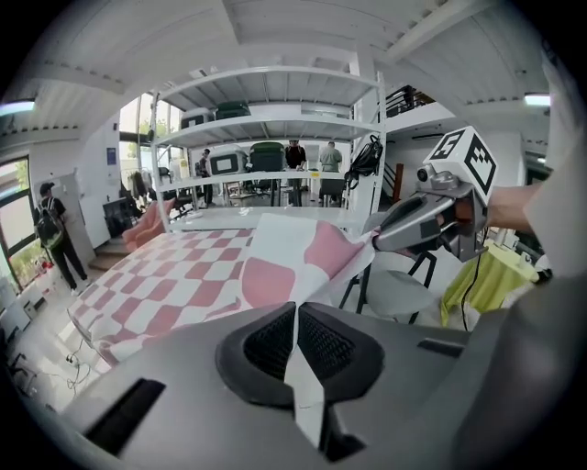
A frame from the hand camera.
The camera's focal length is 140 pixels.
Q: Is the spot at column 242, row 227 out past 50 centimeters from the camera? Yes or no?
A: yes
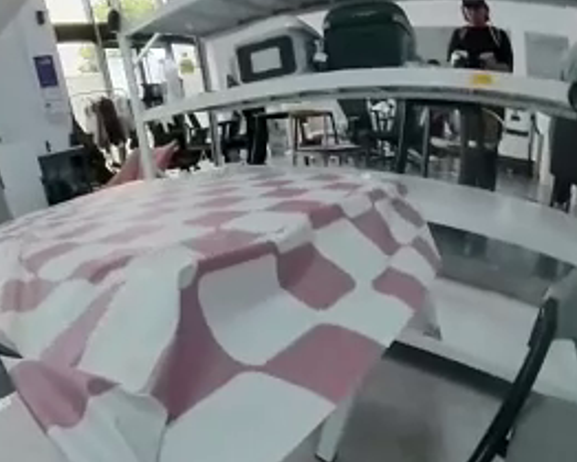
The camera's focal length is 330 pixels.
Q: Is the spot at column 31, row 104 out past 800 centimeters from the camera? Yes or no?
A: no
